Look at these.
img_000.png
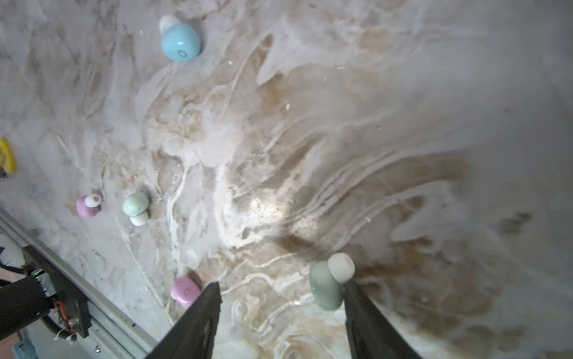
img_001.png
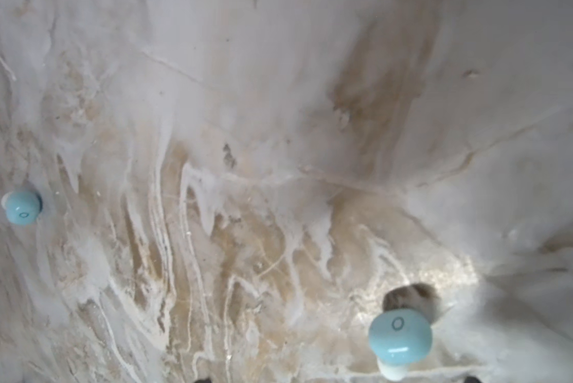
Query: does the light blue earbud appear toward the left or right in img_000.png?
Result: Left.
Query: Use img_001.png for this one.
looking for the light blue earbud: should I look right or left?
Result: Right.
